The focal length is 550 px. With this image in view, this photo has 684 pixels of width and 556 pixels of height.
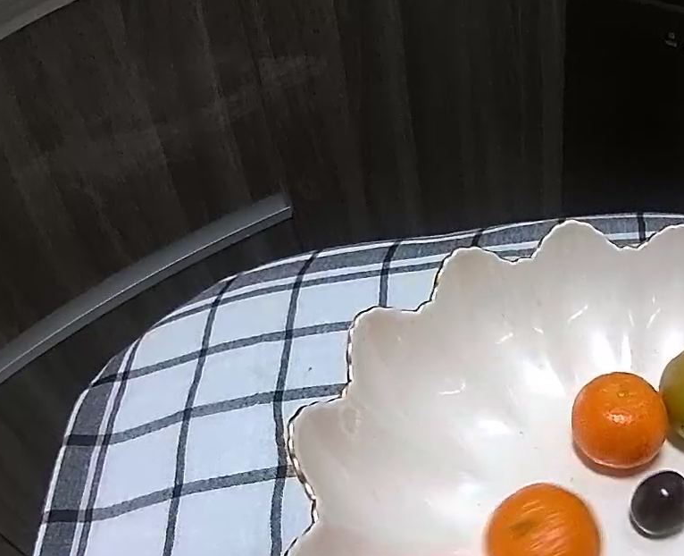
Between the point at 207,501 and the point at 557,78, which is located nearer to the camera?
the point at 207,501

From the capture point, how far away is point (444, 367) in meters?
0.254

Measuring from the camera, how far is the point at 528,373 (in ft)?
0.855

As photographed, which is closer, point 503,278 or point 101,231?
point 503,278

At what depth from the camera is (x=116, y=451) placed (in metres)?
0.305

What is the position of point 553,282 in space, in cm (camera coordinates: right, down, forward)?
(10.8, 0.0, 26.9)

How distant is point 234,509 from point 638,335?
0.229m

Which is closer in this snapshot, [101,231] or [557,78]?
[101,231]

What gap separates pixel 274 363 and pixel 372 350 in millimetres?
109

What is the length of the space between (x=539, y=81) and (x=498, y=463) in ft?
2.133

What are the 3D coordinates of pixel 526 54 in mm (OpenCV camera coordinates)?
(232, -326, 699)

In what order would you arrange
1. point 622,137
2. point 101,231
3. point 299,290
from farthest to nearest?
1. point 622,137
2. point 101,231
3. point 299,290

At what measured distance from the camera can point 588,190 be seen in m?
0.741

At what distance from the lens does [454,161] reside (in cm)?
74.4

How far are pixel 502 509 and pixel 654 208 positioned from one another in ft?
1.933

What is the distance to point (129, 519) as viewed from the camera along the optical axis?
0.263m

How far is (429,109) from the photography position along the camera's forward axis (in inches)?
27.09

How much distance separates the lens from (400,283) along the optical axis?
1.219 feet

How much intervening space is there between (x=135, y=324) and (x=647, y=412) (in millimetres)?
582

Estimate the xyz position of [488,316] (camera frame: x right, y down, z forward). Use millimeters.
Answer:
(72, 19, 265)

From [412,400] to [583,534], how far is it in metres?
0.100

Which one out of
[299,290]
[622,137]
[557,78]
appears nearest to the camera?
[299,290]

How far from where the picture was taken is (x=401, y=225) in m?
0.762
